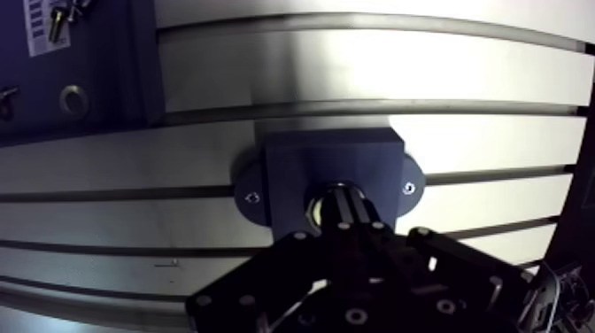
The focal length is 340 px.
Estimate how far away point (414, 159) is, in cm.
20.4
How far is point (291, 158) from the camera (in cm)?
17.6
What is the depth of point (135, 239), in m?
0.23
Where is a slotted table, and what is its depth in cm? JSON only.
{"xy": [354, 65], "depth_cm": 18.0}
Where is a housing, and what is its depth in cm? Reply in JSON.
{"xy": [329, 158], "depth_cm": 17.6}
